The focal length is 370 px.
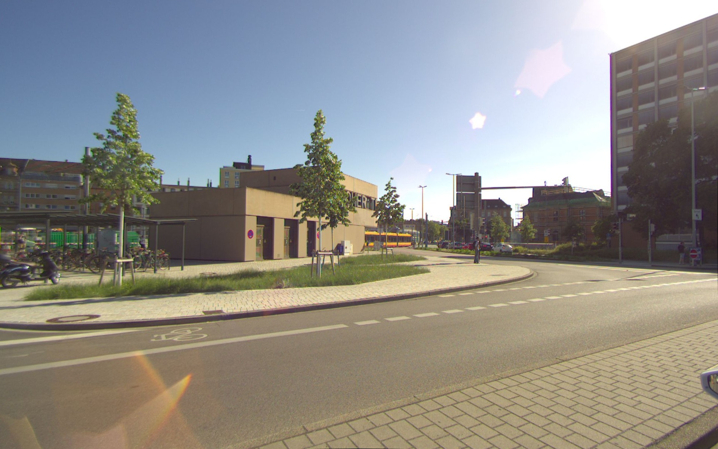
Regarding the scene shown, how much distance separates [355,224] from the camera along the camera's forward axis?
38206 mm

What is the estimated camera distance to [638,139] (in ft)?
149

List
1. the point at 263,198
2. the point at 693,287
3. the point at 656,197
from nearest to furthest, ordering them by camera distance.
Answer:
the point at 693,287 → the point at 263,198 → the point at 656,197

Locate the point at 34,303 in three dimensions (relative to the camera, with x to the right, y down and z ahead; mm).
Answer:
(-7484, 1668, 8415)

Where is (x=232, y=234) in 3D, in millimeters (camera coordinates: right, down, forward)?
(-8212, 473, 23442)

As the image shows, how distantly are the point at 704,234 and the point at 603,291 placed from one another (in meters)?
58.9

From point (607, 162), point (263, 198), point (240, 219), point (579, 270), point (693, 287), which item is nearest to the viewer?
point (693, 287)

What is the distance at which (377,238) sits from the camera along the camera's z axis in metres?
57.5

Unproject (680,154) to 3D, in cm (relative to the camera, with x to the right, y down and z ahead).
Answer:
(3576, -783, 4136)

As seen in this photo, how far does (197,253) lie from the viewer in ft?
81.1

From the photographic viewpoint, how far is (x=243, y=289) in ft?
34.2

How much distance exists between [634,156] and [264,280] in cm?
5255

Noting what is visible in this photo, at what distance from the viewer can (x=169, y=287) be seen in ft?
35.4

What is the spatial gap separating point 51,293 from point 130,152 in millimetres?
4317

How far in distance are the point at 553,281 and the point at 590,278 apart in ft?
6.28

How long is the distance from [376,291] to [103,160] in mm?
8736

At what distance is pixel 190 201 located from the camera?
82.4 feet

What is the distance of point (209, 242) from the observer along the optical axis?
2434 cm

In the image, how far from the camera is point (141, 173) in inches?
471

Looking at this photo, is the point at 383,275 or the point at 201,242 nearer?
the point at 383,275

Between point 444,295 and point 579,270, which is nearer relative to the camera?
point 444,295

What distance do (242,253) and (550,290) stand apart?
1818 centimetres

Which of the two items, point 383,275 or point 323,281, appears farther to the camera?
point 383,275
